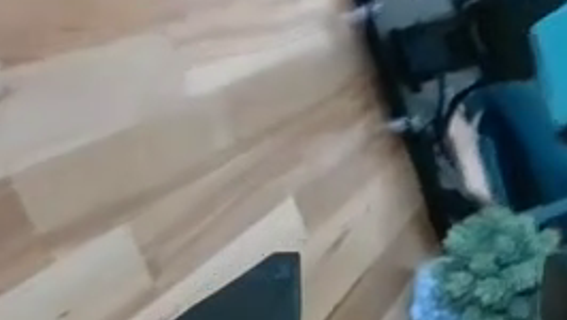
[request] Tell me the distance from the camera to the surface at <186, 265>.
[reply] 39.2 cm.
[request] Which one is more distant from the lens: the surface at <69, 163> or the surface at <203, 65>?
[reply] The surface at <203, 65>.
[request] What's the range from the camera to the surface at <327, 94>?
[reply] 55.8 cm.
